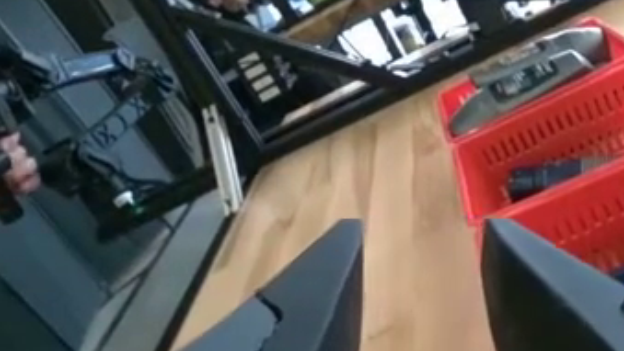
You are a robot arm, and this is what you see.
From the camera's point of view, is point (444, 282) or point (289, 142) farther away?
A: point (289, 142) B: point (444, 282)
A
How far is point (102, 276) beyond point (0, 340) as seen from the camera?
A: 44 cm B: 30 cm C: 65 cm D: 20 cm
C
how far away is point (170, 54) from the camera in this shot
A: 311 cm B: 155 cm C: 78 cm D: 624 cm
C
Need depth of point (496, 57) from the camera.
A: 45 cm B: 71 cm C: 113 cm D: 180 cm
B
